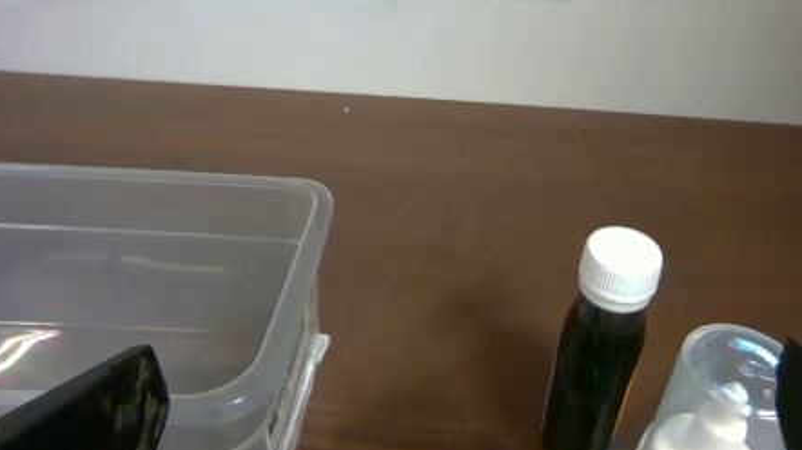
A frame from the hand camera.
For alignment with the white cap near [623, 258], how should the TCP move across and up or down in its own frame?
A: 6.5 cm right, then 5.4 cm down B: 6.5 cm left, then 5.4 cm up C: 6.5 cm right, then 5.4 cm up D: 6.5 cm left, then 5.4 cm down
A
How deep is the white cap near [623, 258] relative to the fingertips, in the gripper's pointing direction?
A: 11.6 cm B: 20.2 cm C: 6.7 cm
A
